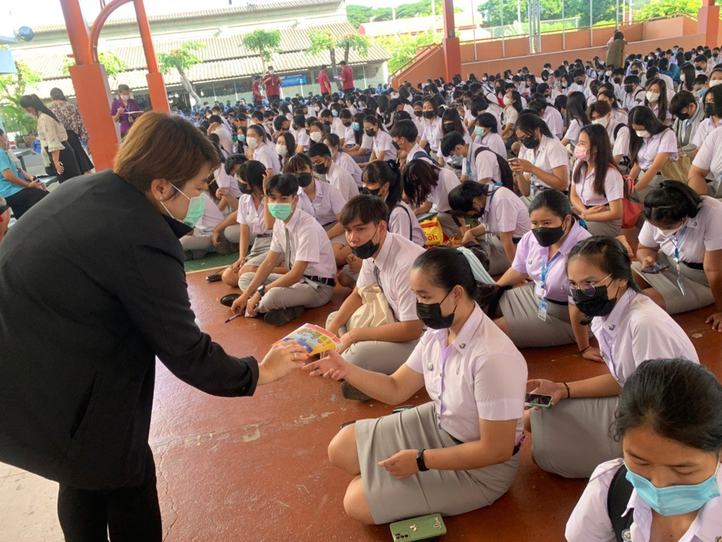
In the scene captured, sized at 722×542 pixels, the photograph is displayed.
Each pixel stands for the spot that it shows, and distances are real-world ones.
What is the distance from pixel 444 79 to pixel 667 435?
20808 millimetres

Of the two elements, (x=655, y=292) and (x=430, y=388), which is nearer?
(x=430, y=388)

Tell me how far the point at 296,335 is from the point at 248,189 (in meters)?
2.87

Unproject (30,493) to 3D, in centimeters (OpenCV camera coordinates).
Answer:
(-163, 110, 286)

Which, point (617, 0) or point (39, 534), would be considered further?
point (617, 0)

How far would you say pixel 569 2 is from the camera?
3773 cm

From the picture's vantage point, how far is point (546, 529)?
7.40ft

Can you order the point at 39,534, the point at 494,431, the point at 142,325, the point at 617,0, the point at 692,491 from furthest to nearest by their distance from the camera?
the point at 617,0 > the point at 39,534 > the point at 494,431 > the point at 142,325 > the point at 692,491

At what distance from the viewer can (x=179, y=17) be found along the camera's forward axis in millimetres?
31300

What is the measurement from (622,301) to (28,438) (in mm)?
2125

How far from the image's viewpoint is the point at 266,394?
355 centimetres

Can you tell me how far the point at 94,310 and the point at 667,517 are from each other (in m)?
1.56

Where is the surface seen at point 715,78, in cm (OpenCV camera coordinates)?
(564, -306, 924)

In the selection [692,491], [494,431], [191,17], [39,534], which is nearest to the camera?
[692,491]

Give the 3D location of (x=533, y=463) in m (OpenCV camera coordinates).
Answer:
(0.78, 0.87, 2.63)

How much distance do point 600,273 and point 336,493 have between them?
58.9 inches

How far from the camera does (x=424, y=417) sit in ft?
7.98

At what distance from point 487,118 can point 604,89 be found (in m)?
2.90

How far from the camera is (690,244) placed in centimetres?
349

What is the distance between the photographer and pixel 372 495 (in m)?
2.25

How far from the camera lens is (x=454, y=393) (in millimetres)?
2175

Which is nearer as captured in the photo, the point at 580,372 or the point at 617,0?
the point at 580,372

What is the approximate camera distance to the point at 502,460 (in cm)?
210
